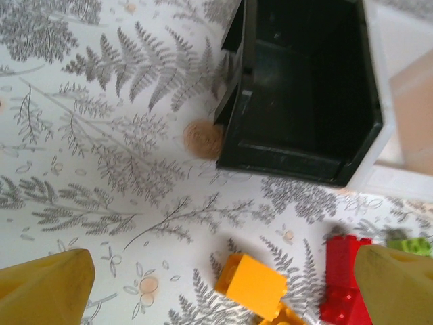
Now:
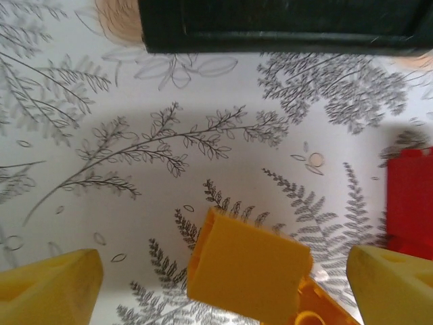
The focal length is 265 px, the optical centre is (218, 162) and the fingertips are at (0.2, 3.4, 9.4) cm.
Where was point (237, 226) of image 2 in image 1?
[253, 260]
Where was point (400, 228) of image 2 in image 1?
[334, 281]
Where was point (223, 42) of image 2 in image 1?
[252, 169]
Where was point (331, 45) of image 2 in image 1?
[300, 178]
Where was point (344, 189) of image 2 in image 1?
[303, 254]
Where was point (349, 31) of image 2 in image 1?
[308, 174]
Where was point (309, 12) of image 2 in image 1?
[291, 164]
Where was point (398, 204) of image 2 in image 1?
[333, 267]
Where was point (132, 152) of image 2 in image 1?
[192, 216]
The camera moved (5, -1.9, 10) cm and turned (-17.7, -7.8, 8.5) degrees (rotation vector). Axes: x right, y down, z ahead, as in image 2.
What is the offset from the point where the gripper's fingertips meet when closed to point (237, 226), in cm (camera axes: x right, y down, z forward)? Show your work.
Same point in image 1: (253, 260)
Lens distortion: small
With the camera's turn undone = (253, 260) rotated by (17.7, 7.8, -8.5) degrees = (295, 167)
Disparity in y = 167 − 226 = -59 px
Pixels from centre = 167 − 162 = 5 px
Depth = (focal length × move down − pixels from centre × move ahead) ÷ disparity = (265 × (-1.9) − 5 × 10) ÷ (-59) = (-503.5 − 50) ÷ (-59) = -553.5 ÷ (-59) = 9.4 cm
Right of the camera = (x − centre x) × depth ÷ focal length = (237 − 218) × 9.4 ÷ 265 = 0.7 cm
Down from the camera = (y − centre y) × depth ÷ focal length = (226 − 162) × 9.4 ÷ 265 = 2.3 cm
Offset = (right, down, depth) − fingertips = (0.7, 2.3, 9.4) − (0.2, 3.4, 9.4) = (0.5, -1.1, 0.0) cm
Between the fingers? maybe
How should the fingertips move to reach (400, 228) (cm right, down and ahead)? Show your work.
Same point in image 1: (334, 281)
Lens distortion: small
With the camera's turn undone = (334, 281) rotated by (17.7, 7.8, -8.5) degrees = (380, 177)
Disparity in y = 177 − 228 = -51 px
Pixels from centre = 177 − 162 = 15 px
Depth = (focal length × move down − pixels from centre × move ahead) ÷ disparity = (265 × (-1.9) − 15 × 10) ÷ (-51) = (-503.5 − 150) ÷ (-51) = -653.5 ÷ (-51) = 12.8 cm
Right of the camera = (x − centre x) × depth ÷ focal length = (400 − 218) × 12.8 ÷ 265 = 8.8 cm
Down from the camera = (y − centre y) × depth ÷ focal length = (228 − 162) × 12.8 ÷ 265 = 3.2 cm
Offset = (right, down, depth) − fingertips = (8.8, 3.2, 12.8) − (0.2, 3.4, 9.4) = (8.6, -0.2, 3.4) cm
Between the fingers? no
